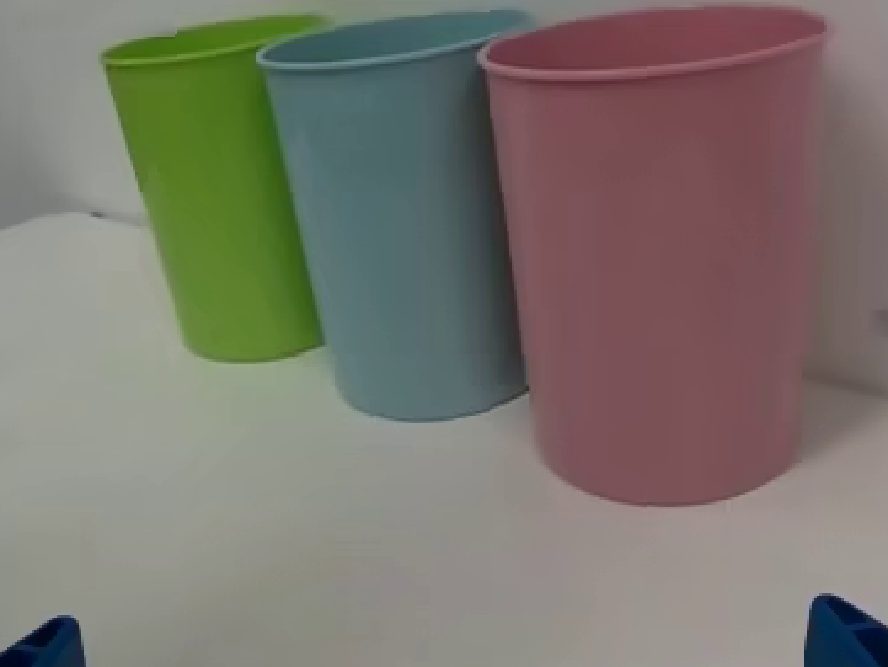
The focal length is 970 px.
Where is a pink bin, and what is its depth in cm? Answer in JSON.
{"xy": [660, 210], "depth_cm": 42.2}
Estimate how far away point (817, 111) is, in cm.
43.3
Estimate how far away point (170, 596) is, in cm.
48.3
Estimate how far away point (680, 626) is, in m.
0.418
